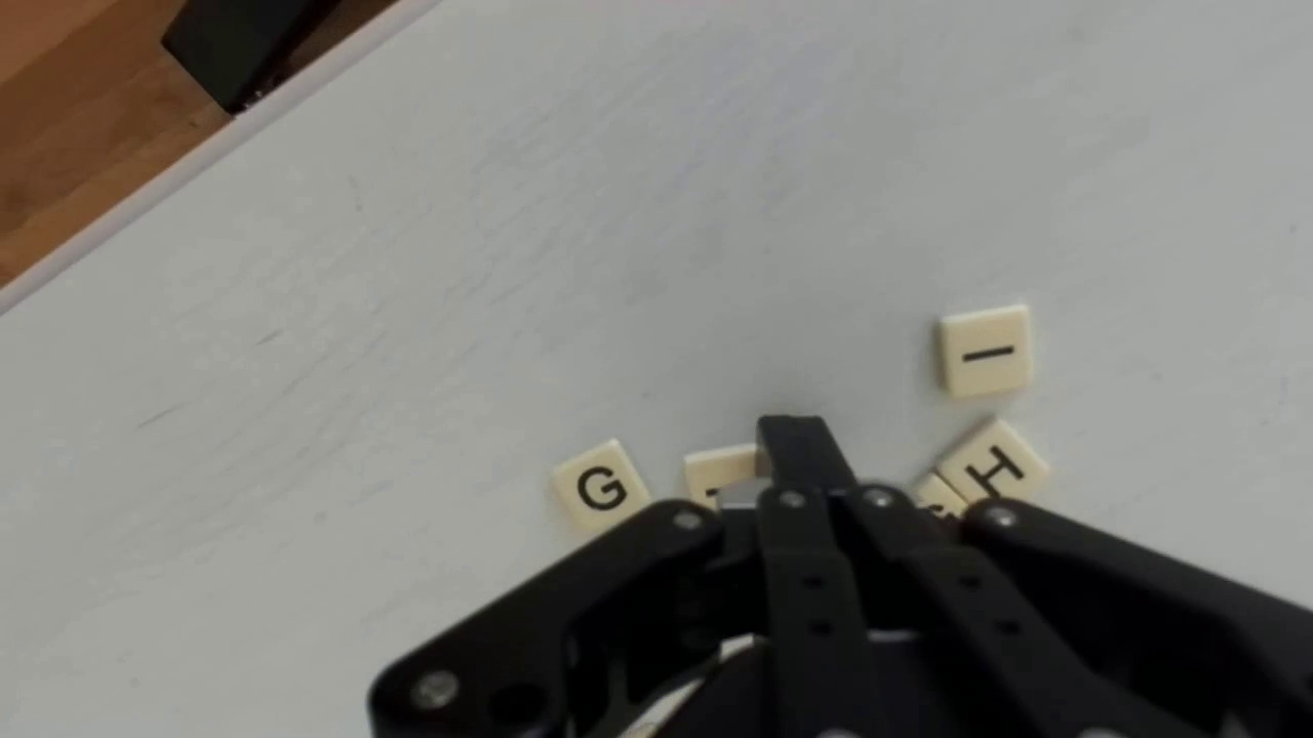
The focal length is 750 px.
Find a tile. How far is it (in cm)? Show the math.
Position in the image: (987, 362)
Opposite edges: (941, 359), (1031, 344)
Span in the image = √((1031 - 941)² + (359 - 344)²) = 91 px
True span ≈ 2.0 cm
Depth = focal length × true span / span in the image = 750 × 2.0 / 91 = 16.5 cm
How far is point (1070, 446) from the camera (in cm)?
17.5
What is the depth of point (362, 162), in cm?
16.1
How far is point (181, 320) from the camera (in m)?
0.173
